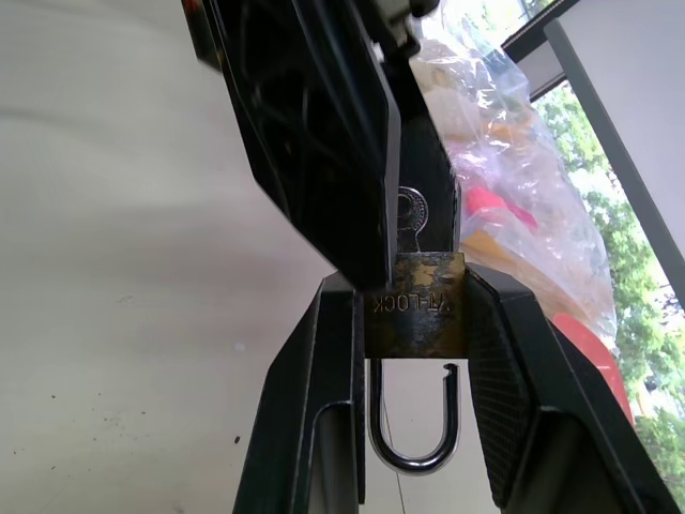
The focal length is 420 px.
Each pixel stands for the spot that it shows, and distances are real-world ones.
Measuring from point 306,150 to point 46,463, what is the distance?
6.23 inches

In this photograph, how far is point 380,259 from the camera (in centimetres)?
8.6

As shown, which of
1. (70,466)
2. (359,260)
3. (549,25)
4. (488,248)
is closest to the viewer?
(359,260)

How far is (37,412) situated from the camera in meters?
0.157

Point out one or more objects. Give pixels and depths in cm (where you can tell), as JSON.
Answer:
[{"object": "brass padlock", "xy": [416, 312], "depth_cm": 9.3}, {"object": "key", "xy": [409, 210]}]

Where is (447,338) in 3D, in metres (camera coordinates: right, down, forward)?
(0.024, 0.018, 0.092)

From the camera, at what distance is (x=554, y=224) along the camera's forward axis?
44.4 cm

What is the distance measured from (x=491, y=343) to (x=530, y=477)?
0.068ft

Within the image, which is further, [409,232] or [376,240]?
[409,232]

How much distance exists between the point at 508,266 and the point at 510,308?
0.348 meters

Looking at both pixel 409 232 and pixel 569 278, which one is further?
pixel 569 278

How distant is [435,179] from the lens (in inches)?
4.60

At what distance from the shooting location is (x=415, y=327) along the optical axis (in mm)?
93

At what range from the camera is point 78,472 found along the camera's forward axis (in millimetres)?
156

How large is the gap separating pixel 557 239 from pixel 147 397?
0.409m

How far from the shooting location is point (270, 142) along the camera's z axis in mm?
73

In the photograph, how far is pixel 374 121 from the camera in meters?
0.070

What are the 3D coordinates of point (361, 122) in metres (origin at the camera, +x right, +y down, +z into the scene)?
(0.004, -0.022, 0.069)
